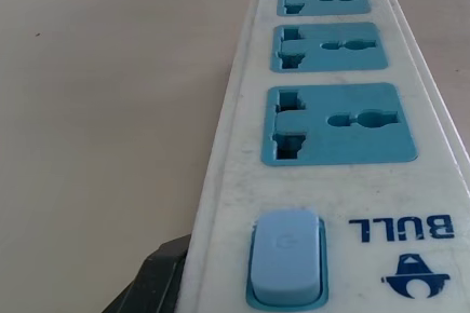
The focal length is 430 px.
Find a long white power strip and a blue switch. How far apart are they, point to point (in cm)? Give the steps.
Long white power strip: pixel (357, 304), depth ~ 6.5 cm
Blue switch: pixel (287, 277), depth ~ 6.6 cm
Offset across the image ~ 1.1 cm
Depth offset = 6.6 - 6.5 = 0.1 cm
Total distance = sqrt(offset across the image**2 + depth offset**2) = sqrt(1.1**2 + 0.1**2) = 1.1 cm
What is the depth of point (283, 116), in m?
0.10
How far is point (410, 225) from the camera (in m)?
0.07
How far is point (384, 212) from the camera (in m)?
0.08
